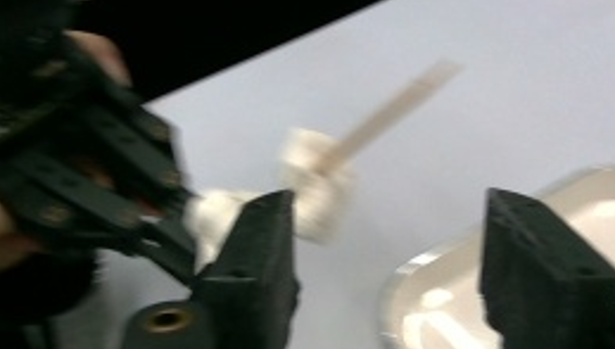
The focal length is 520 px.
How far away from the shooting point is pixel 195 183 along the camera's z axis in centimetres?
37.9

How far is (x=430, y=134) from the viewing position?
0.335m

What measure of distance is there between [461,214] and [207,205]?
0.525ft

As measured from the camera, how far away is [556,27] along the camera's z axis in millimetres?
387

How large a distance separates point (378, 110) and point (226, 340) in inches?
12.45

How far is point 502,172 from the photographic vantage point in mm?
287

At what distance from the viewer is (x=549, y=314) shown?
68 millimetres

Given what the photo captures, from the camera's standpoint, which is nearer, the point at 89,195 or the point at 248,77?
the point at 89,195

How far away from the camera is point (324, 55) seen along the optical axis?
474 mm

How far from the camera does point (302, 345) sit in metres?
0.243

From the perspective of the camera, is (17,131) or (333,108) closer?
(17,131)

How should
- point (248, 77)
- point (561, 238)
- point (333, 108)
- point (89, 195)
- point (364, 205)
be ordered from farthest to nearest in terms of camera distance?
point (248, 77), point (333, 108), point (364, 205), point (89, 195), point (561, 238)

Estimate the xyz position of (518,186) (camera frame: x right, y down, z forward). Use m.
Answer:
(0.116, 0.006, 0.274)

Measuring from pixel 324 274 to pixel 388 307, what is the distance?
0.151ft

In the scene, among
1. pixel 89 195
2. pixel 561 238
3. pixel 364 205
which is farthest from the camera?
pixel 364 205

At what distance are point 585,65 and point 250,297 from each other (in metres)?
0.342

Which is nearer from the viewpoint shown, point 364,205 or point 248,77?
point 364,205

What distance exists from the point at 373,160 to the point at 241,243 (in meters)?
0.257

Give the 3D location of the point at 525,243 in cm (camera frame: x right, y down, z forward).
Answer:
(3.4, 1.1, 7.7)

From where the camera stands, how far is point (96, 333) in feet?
0.953

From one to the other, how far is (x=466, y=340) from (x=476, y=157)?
0.125 m

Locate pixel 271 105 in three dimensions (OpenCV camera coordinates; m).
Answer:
(-0.029, -0.057, 0.434)

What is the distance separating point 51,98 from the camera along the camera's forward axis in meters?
0.181
